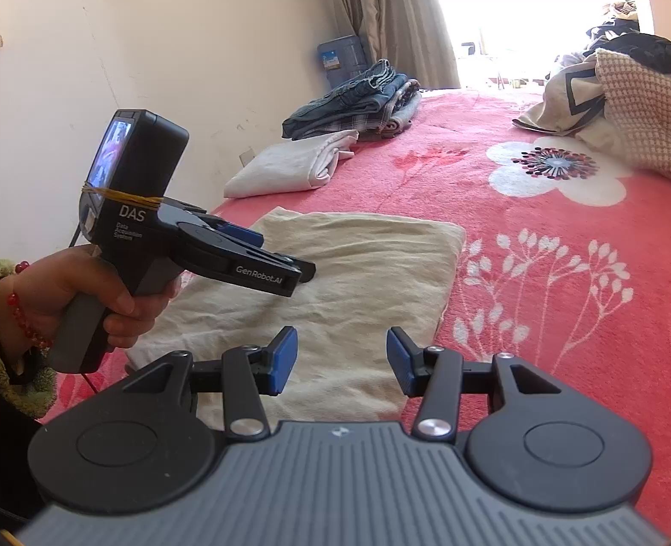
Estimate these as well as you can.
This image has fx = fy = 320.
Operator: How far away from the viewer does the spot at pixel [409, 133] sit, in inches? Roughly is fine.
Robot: around 23 inches
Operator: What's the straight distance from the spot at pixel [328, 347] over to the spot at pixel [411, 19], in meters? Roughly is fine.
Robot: around 1.85 meters
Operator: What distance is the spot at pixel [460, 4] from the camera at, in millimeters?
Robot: around 1472 millimeters
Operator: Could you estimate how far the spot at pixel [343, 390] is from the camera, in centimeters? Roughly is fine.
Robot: around 17 centimeters
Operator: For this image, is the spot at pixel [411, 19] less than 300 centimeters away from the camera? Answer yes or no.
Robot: yes
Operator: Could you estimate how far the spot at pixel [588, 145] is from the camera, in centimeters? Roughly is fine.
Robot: around 37 centimeters
